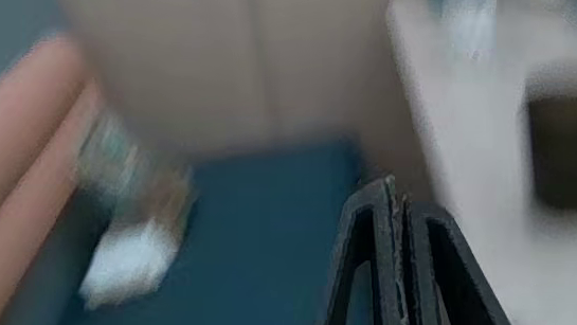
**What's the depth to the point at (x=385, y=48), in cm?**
Maybe 151.7 centimetres.

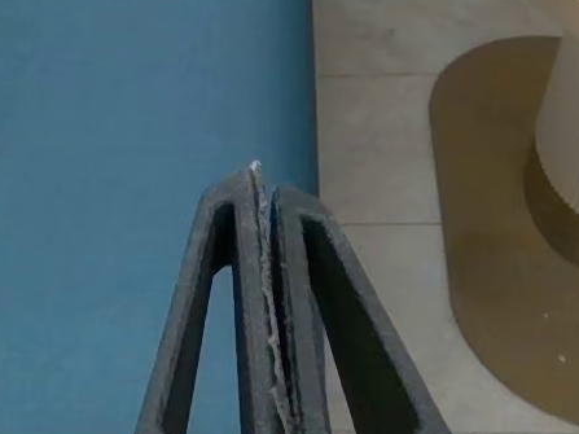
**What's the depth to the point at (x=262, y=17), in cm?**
Maybe 84.0 centimetres.

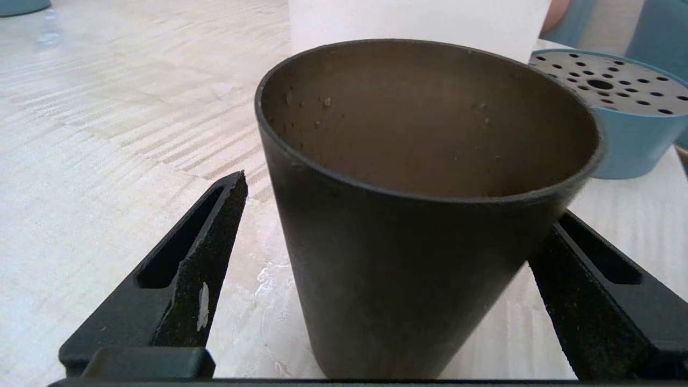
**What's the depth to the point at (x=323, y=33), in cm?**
Maybe 25.0 centimetres.

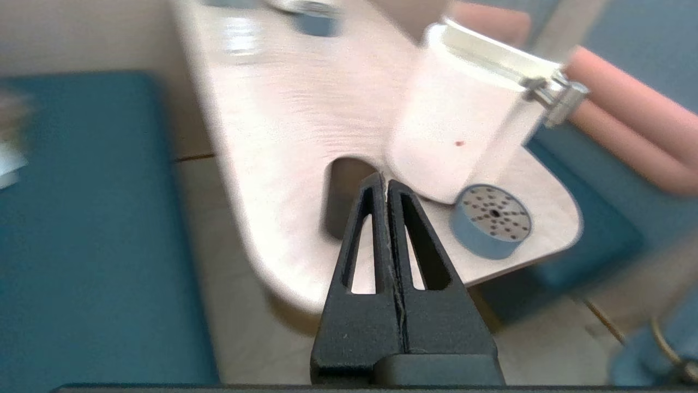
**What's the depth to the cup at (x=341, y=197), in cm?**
Maybe 47.2 centimetres.

